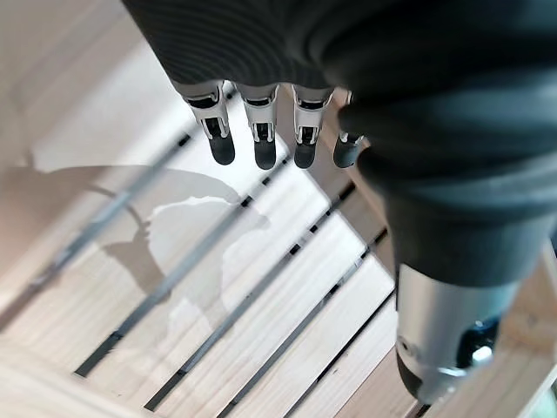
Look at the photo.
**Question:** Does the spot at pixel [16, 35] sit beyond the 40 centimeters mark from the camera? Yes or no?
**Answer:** No.

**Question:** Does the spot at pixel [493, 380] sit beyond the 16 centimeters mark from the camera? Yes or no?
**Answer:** Yes.

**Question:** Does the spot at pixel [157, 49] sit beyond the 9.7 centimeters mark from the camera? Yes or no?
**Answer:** No.

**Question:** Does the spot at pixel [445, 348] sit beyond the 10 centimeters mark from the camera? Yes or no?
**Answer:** No.

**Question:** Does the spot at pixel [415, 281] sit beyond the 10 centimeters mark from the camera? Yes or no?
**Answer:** No.

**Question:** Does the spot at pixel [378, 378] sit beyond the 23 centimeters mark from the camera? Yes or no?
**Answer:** Yes.

